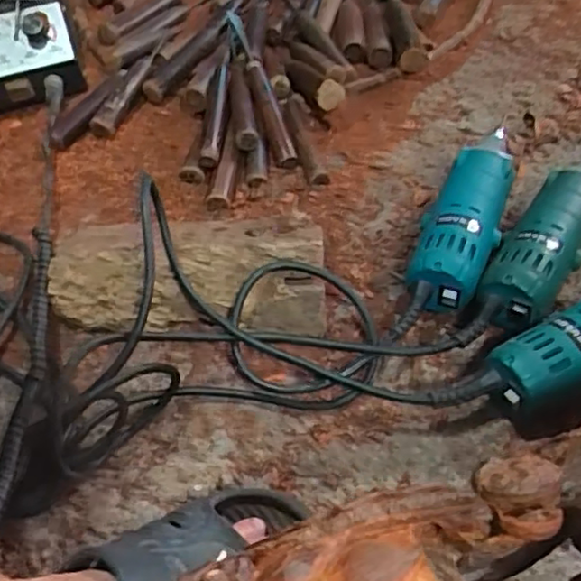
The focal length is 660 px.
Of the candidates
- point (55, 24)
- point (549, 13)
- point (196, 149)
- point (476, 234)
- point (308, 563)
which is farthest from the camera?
point (549, 13)

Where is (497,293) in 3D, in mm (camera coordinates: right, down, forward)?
(145, 2, 459)

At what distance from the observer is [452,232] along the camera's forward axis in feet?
1.591

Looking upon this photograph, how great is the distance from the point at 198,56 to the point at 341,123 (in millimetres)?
180

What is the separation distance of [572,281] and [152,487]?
0.357 meters

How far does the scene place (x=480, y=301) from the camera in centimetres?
46.7

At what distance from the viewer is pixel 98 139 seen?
0.668 m

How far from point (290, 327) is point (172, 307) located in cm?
9.4

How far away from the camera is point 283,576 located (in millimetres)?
222

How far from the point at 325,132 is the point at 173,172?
15.3 cm

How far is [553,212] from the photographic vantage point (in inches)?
19.55

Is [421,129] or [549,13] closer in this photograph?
[421,129]

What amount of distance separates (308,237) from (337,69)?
0.243 metres

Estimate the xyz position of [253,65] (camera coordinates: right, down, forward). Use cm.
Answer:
(-3.5, -21.9, 65.5)

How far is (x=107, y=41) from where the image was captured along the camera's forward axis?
2.473 feet

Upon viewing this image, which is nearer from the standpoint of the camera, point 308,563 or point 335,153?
point 308,563

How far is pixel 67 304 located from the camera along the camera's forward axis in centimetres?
51.5

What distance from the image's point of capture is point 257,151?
61.0 centimetres

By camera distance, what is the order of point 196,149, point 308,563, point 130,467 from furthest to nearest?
point 196,149, point 130,467, point 308,563

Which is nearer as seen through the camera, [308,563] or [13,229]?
[308,563]

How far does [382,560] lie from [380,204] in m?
0.417

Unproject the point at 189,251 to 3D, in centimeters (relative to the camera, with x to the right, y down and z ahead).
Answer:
(-7.6, -2.9, 49.9)

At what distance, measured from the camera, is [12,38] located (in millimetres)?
709
